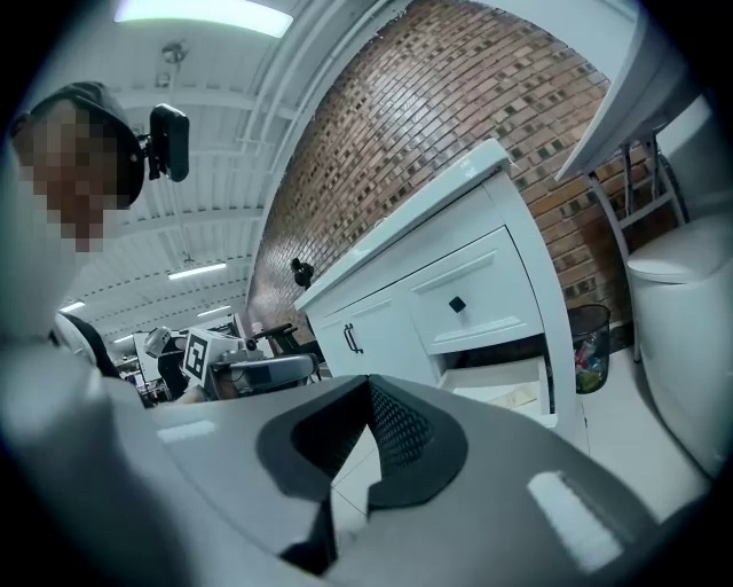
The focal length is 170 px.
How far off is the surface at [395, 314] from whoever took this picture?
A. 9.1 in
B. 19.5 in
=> B. 19.5 in
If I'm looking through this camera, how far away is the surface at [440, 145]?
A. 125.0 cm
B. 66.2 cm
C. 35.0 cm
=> B. 66.2 cm
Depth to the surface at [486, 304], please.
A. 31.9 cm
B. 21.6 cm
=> A. 31.9 cm
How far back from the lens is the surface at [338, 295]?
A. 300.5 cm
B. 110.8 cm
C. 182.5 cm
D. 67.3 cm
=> D. 67.3 cm
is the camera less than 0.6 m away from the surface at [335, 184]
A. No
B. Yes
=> A. No
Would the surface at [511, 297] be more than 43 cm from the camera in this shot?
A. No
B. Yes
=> A. No
